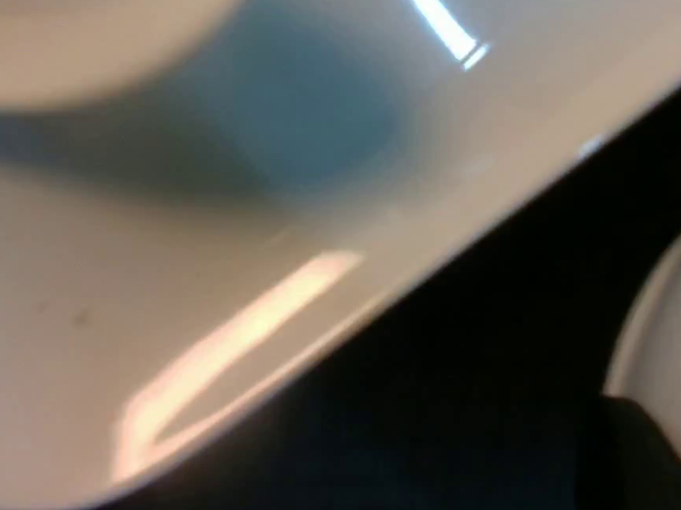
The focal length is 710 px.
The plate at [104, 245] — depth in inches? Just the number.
5.3
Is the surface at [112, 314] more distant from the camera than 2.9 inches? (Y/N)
Y
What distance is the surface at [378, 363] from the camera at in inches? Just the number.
6.3
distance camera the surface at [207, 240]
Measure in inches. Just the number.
5.5
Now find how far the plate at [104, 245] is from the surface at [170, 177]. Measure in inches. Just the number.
0.7
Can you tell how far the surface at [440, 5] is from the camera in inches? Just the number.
5.1
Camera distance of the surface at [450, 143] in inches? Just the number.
5.4
